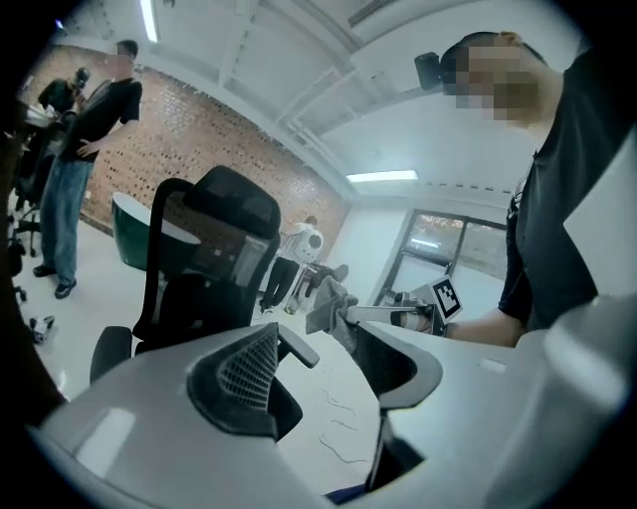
**distance camera pixel (360, 213)
Roughly is fine. Tell me briefly.**
The camera is separated from pixel (360, 213) by 3.2 meters.

**distance camera pixel (407, 261)
Roughly is fine. Tell me briefly.**
The camera is separated from pixel (407, 261) by 2.5 meters.

**distance camera pixel (325, 346)
Roughly is fine. Tell me briefly.**
The camera is separated from pixel (325, 346) by 1.8 meters.

**distance camera pixel (276, 168)
Roughly is fine. Tell me briefly.**
The camera is separated from pixel (276, 168) by 2.3 meters.

**distance camera pixel (350, 143)
Roughly is fine. Tell me briefly.**
The camera is separated from pixel (350, 143) by 2.1 meters.

**distance camera pixel (355, 376)
Roughly is fine. Tell me briefly.**
The camera is separated from pixel (355, 376) by 1.4 meters.

**Estimate depth: pixel (455, 235). Roughly is fine. Tell me briefly.**
Pixel (455, 235) has a depth from the camera of 2.0 meters.

**dist pixel (325, 346) to pixel (276, 168)? Roughly is fine. Tell me briefly.**
The 3D distance between pixel (325, 346) and pixel (276, 168) comes to 2.8 meters.

